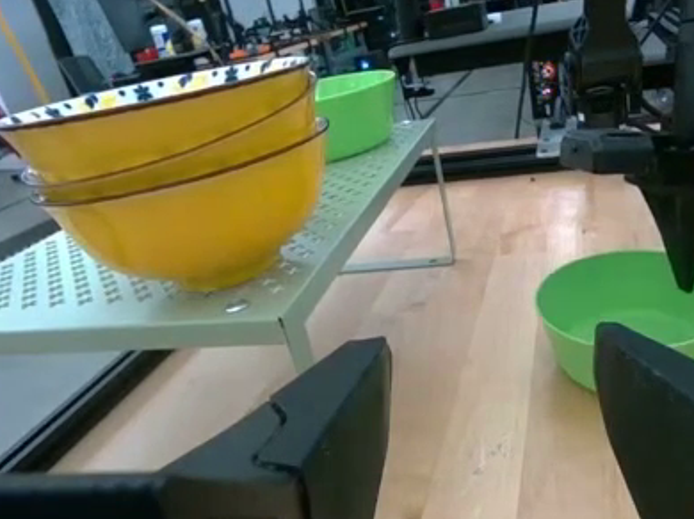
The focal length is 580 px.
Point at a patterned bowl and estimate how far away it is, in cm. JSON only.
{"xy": [86, 137], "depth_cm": 18.3}
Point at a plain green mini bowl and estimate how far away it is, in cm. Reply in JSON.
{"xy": [613, 288], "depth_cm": 39.5}
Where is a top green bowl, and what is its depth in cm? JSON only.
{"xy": [355, 95], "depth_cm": 41.1}
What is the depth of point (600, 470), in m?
0.294
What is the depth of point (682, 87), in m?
0.323
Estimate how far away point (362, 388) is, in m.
0.081
